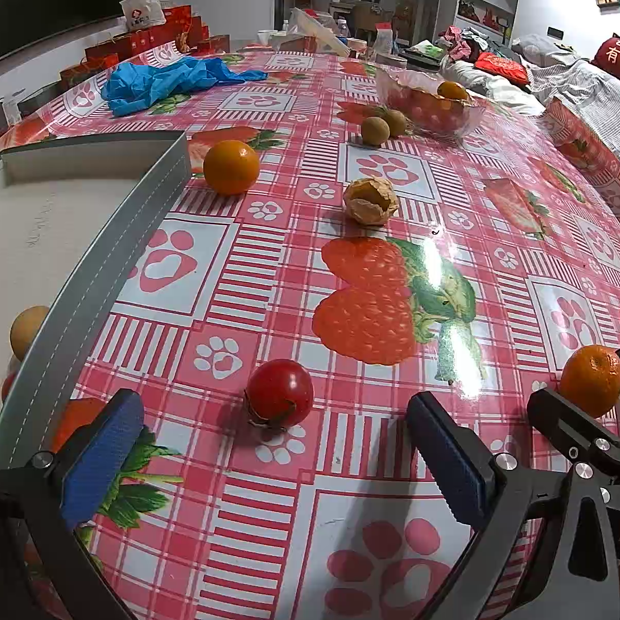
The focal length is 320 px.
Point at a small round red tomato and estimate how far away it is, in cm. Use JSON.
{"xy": [278, 390], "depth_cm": 9.6}
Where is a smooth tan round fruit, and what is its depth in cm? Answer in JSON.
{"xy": [27, 325], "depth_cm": 10.0}
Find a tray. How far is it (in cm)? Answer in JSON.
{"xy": [69, 211], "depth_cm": 17.7}
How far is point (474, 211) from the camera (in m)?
0.191
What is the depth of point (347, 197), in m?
0.166
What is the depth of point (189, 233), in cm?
16.9
